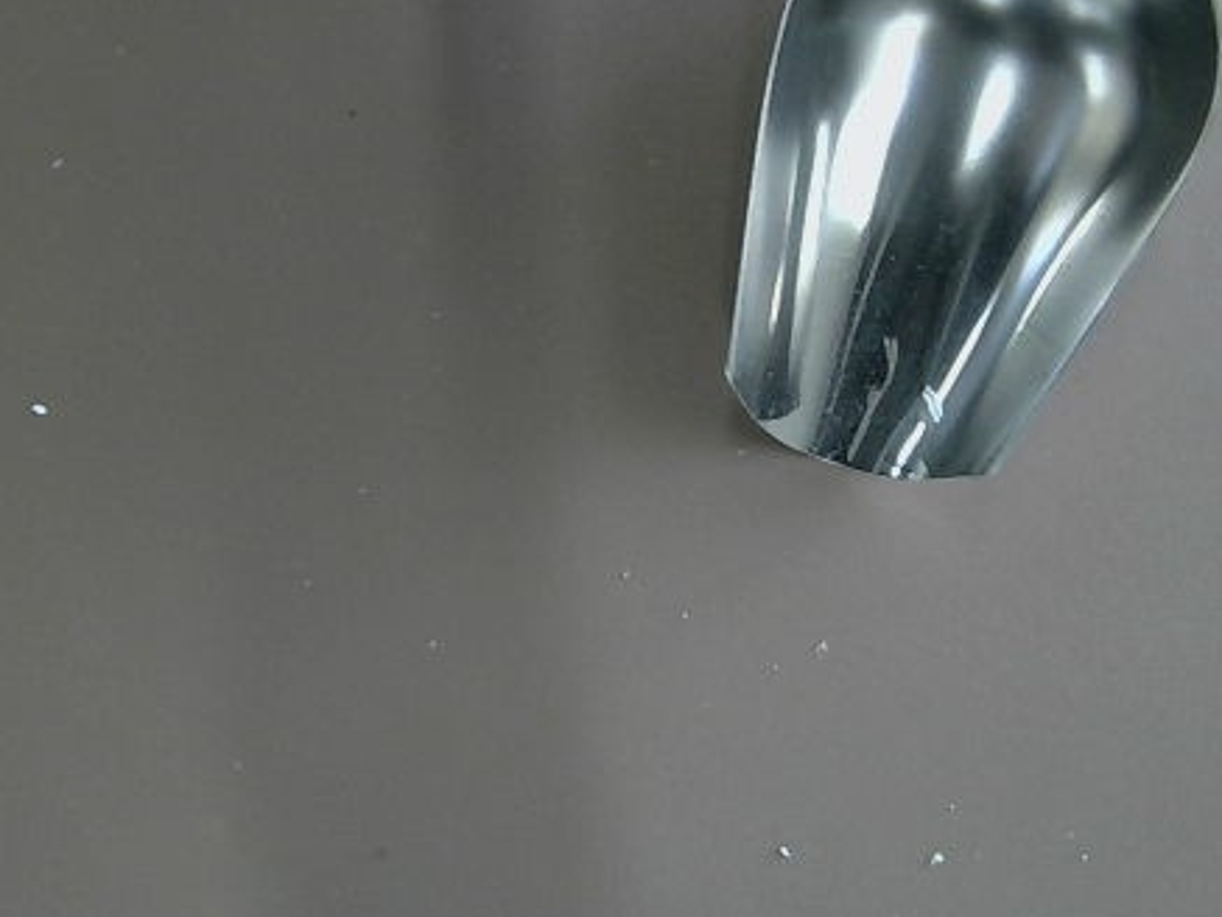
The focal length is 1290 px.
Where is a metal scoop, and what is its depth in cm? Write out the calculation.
Pixel: (999, 51)
Edge pixels: (774, 57), (1192, 149)
Span in pixels = sqrt((1192 - 774)^2 + (149 - 57)^2) = 428 px
Real span ≈ 9.7 cm
Depth = focal length * real span / span in pixels = 1290 * 9.7 / 428 = 29.2 cm
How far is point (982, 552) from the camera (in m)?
0.334
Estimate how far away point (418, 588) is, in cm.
33.9
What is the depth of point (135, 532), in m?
0.340
